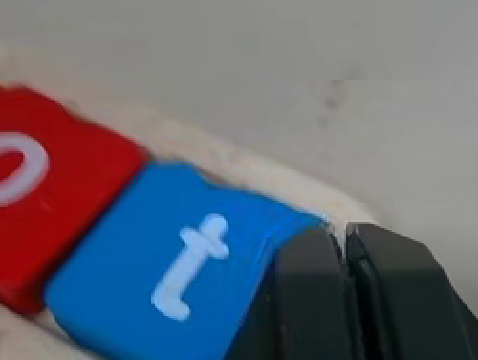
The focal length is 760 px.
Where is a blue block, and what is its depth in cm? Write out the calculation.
Location: (153, 292)
Endpoints: (113, 358), (229, 187)
Apparent size = √((229 − 113)² + (358 − 187)²) = 207 px
Actual size ≈ 3.0 cm
Depth = focal length × actual size ÷ apparent size = 760 × 3.0 ÷ 207 = 11.0 cm
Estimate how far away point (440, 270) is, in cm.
8.2
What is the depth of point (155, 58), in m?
0.145
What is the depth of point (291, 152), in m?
0.130
